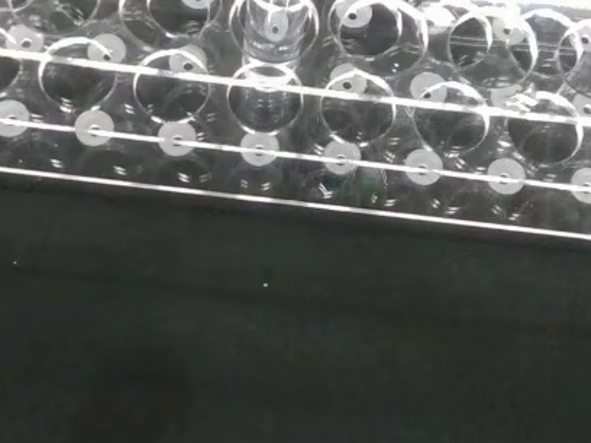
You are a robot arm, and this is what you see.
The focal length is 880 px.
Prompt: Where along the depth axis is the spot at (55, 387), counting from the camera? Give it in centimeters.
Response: Roughly 23.1 cm from the viewpoint.

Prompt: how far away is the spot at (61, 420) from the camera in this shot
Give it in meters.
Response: 0.228 m from the camera.

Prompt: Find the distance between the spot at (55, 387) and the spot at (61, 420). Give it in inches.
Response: Just about 0.4 in.

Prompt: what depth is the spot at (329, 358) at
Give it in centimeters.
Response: I'd estimate 24.1 cm.

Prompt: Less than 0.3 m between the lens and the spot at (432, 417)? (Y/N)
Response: Y

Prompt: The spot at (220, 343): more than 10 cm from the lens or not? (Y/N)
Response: Y

